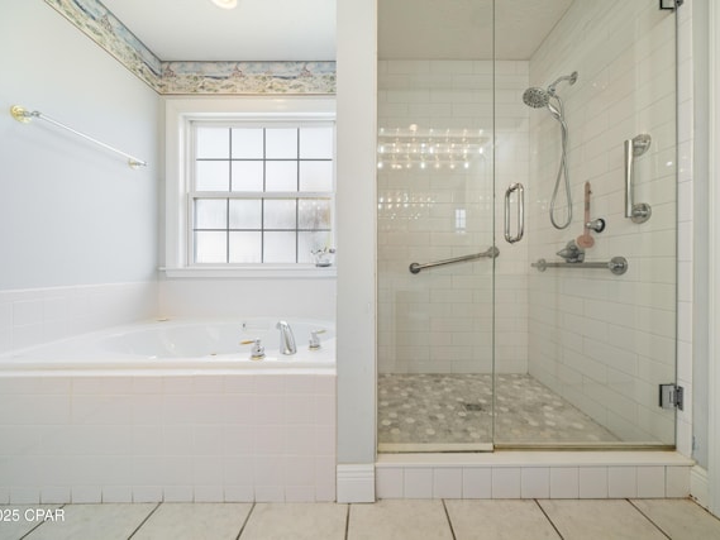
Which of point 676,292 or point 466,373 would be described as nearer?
point 676,292

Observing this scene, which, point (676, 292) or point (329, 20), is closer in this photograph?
point (676, 292)

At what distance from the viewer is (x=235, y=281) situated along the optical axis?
2.29 meters

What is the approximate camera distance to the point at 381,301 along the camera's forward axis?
6.18ft

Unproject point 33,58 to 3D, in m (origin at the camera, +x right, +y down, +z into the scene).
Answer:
(-1.46, -0.95, 1.53)

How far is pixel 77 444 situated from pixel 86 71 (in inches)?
72.5

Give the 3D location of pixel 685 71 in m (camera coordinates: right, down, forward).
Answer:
(1.24, -0.75, 1.14)

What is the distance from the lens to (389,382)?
1.81 metres

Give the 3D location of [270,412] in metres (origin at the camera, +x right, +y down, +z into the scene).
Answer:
(-0.32, 0.51, 1.16)

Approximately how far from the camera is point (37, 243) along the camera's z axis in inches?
61.4

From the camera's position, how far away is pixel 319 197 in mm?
2393

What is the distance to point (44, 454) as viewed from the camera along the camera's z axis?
1.19 metres

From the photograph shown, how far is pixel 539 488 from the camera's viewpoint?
113 cm

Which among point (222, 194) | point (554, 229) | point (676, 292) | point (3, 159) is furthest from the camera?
point (222, 194)

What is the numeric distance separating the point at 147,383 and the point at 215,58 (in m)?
2.17

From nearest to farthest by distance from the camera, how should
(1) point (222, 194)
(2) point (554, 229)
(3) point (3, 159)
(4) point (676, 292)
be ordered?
(4) point (676, 292), (3) point (3, 159), (2) point (554, 229), (1) point (222, 194)

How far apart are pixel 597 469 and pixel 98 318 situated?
2.49m

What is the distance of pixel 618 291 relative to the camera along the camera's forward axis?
1424 millimetres

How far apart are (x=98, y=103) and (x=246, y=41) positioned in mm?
928

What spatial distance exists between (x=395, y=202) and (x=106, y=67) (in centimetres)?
182

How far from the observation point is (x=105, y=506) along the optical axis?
118cm

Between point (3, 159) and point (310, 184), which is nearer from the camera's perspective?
point (3, 159)

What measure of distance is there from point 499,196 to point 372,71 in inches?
43.0
